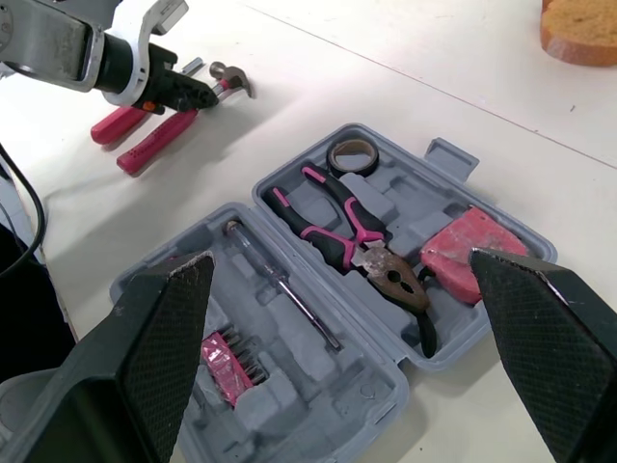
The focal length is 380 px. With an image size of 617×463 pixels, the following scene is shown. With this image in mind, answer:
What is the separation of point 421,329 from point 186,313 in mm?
176

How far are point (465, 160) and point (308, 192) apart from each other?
0.12m

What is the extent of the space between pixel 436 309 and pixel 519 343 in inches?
6.23

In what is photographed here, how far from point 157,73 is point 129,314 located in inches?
13.34

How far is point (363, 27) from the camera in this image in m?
0.48

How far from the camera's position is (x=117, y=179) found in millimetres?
387

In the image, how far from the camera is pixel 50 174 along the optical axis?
0.41 metres

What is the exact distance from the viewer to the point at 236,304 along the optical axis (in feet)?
0.87

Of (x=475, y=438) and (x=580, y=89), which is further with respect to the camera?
(x=580, y=89)

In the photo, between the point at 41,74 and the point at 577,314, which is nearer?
the point at 577,314

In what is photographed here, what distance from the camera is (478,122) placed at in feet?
1.10

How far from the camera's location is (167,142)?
0.40 metres

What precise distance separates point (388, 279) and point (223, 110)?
28.3 cm

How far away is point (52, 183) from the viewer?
405mm

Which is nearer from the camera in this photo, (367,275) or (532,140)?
(367,275)

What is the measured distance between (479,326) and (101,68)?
13.57 inches

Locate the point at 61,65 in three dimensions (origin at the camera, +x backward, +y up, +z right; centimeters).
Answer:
(-28.9, 13.0, -19.1)

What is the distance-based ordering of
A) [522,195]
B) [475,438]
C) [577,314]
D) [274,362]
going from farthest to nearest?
1. [522,195]
2. [274,362]
3. [475,438]
4. [577,314]

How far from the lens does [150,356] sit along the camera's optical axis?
64 millimetres

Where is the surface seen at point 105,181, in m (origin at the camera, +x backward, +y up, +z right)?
(-0.388, 0.053, -0.210)

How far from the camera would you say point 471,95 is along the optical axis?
359 mm

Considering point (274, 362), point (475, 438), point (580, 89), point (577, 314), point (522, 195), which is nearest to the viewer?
point (577, 314)

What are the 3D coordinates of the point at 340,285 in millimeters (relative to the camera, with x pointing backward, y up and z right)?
(-247, -34, 22)
